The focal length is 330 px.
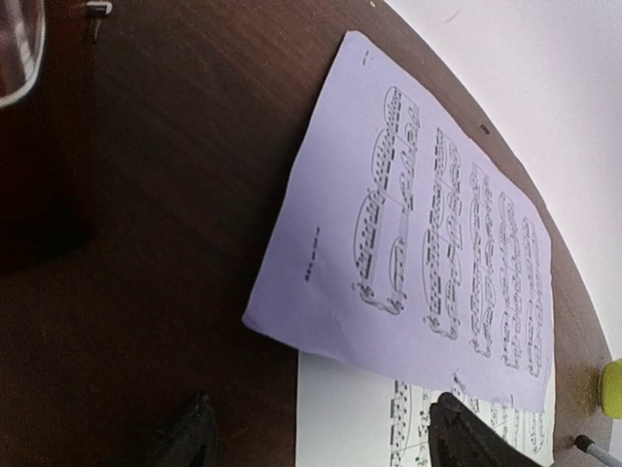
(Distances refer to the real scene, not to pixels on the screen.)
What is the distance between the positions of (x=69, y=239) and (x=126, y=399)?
5.4cm

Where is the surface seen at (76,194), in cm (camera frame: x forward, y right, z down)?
(8.9, -8.2, -1.7)

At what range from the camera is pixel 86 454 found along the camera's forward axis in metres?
0.069

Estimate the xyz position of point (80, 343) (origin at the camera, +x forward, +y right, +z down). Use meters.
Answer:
(0.080, -0.074, 0.031)

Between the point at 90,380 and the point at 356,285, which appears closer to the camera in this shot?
the point at 90,380

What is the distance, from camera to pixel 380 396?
13.4cm

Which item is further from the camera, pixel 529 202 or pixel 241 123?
pixel 529 202

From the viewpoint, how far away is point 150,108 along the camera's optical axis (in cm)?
11.1

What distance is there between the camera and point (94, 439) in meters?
0.072

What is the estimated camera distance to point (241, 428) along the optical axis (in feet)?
0.326

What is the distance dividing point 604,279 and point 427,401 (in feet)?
1.644

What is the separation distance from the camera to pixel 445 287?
0.587 feet

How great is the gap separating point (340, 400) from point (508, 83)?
1.169 feet

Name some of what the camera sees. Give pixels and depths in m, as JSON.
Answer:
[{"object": "table", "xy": [146, 214], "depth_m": 0.102}, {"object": "white sheet", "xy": [342, 394], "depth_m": 0.124}]

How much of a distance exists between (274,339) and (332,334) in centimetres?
2.7

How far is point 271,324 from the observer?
111 mm

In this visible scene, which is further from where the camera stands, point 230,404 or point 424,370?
point 424,370

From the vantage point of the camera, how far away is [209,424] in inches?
3.51
